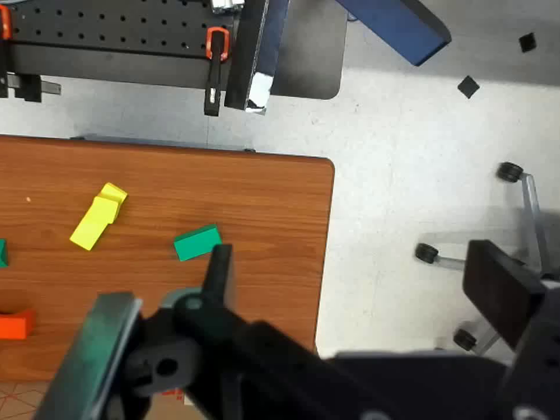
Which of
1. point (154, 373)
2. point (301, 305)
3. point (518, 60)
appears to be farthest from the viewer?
point (518, 60)

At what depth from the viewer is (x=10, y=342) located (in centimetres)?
59.4

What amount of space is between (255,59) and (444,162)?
101.9 cm

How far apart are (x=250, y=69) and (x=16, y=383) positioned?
1.794 feet

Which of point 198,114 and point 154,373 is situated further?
point 198,114

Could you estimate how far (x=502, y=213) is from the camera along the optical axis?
1453 millimetres

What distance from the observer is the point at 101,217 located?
21.11 inches

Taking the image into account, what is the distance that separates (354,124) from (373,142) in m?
0.082

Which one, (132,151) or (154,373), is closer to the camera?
(154,373)

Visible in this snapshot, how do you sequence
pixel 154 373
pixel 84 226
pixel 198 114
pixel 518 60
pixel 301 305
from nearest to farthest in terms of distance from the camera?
1. pixel 154 373
2. pixel 84 226
3. pixel 301 305
4. pixel 198 114
5. pixel 518 60

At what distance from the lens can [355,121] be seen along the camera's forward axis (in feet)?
4.329

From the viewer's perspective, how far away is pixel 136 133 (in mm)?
1243

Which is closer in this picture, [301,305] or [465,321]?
[301,305]

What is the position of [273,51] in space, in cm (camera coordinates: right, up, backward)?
(-0.8, 20.1, -54.2)

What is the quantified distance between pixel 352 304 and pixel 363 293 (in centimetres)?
5.5

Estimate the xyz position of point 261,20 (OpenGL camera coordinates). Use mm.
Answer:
(-23, 229, -519)

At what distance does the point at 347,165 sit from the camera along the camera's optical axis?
1.347 m

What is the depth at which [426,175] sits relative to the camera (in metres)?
1.386

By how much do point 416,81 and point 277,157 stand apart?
2.962ft

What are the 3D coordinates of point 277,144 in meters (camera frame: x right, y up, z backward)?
(-0.006, 0.199, -1.305)

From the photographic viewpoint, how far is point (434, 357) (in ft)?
0.313

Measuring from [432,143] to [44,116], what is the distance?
1.159 meters

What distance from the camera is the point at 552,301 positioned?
0.112 m
